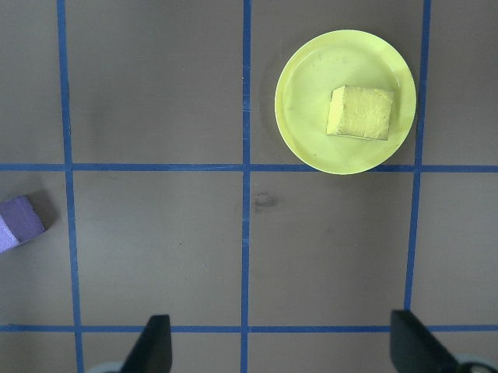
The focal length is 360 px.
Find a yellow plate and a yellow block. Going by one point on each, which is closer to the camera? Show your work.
Yellow plate: pixel (303, 105), depth ≈ 48.3 cm
Yellow block: pixel (359, 113), depth ≈ 42.8 cm
Compare the depths: 42.8 < 48.3
Answer: yellow block
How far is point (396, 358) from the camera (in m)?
0.139
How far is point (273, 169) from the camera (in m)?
0.498
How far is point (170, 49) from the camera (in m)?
0.474
